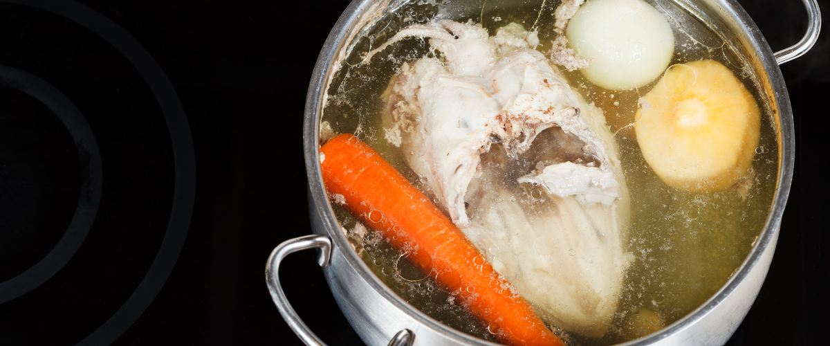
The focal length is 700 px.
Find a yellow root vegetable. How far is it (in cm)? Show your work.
Position in the image: (698, 127)
Edges: (694, 62), (704, 192)
Span in pixels = sqrt((704 - 694)^2 + (192 - 62)^2) = 130 px
Physical span: about 6.2 cm
Depth = focal length * physical span / span in pixels = 700 * 6.2 / 130 = 33.4 cm
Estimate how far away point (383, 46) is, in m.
0.35
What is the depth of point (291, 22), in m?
0.40
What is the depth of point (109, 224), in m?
0.36
